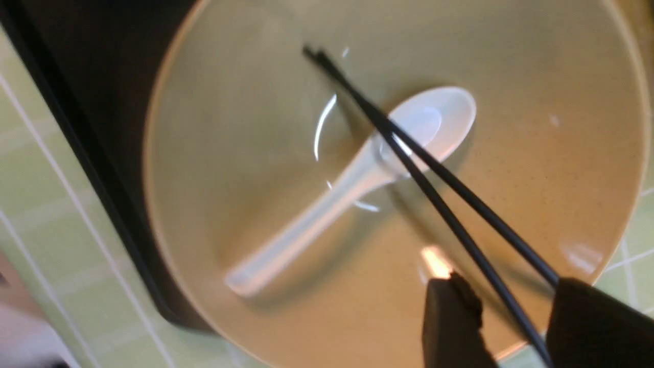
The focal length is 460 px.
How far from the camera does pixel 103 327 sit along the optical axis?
29.5 centimetres

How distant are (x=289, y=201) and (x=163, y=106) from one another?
0.093 metres

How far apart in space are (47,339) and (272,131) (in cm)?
19.5

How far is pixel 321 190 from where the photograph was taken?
283 mm

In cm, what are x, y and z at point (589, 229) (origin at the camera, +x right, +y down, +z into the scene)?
(12.6, 1.9, 23.2)

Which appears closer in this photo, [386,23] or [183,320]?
[386,23]

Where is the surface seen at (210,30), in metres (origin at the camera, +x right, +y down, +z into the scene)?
(-0.057, -0.073, 0.210)

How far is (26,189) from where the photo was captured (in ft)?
0.897

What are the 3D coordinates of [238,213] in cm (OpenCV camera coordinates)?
(-5.5, 1.2, 25.8)

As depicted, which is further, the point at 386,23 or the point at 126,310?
the point at 126,310

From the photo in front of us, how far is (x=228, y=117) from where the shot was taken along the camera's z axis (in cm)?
24.6

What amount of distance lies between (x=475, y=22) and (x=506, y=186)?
89mm

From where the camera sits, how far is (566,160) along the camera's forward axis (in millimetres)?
239

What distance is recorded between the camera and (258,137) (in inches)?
10.45

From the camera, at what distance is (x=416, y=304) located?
27.5cm

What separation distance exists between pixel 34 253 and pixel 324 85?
0.662 ft

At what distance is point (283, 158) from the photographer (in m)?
0.278

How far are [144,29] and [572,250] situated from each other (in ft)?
0.849

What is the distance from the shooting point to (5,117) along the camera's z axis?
0.264 meters

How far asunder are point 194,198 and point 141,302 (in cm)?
10.1
